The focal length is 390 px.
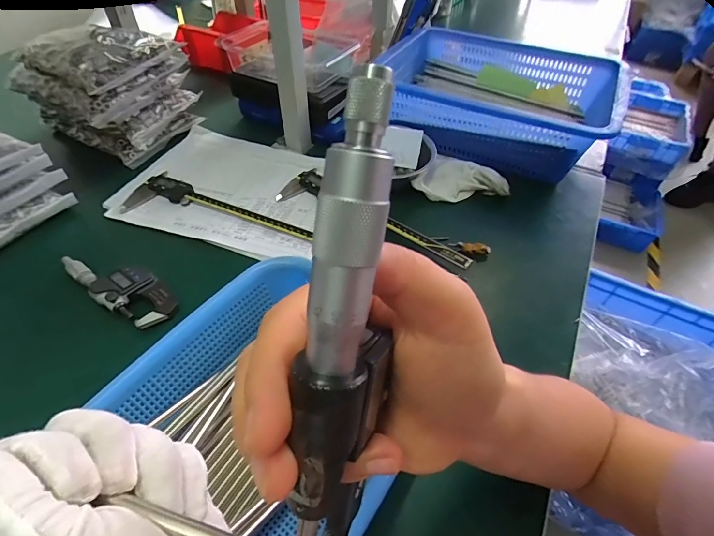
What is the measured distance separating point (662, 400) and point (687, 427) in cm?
5.9

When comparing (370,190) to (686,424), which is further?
(686,424)

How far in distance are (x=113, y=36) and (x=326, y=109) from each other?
0.31 metres

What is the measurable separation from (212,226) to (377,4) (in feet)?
1.59

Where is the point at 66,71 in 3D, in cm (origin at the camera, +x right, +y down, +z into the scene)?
(-37.8, -25.7, 50.3)

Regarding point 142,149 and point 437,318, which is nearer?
point 437,318

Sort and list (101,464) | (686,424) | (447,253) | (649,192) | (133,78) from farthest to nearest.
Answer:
(649,192), (686,424), (133,78), (447,253), (101,464)

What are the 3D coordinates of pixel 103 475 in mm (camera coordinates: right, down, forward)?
(-96, 78, 145)

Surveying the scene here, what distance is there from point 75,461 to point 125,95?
1.767 feet

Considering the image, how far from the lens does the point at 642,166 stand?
1.35 m

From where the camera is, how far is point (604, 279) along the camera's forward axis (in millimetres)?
723

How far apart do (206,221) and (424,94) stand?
1.105 feet

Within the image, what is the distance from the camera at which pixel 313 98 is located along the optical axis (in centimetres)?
56.6

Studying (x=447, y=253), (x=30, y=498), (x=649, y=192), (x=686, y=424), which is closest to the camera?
(x=30, y=498)

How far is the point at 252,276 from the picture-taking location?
366mm

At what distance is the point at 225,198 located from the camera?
0.53 metres

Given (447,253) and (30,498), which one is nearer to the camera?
(30,498)

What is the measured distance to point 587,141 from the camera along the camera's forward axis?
1.522 ft

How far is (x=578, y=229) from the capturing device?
1.631ft

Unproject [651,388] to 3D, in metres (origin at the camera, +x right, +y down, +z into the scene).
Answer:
(0.477, 0.195, 0.624)

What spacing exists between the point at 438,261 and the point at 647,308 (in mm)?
503

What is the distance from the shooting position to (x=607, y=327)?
67.4cm

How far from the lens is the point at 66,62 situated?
20.05 inches
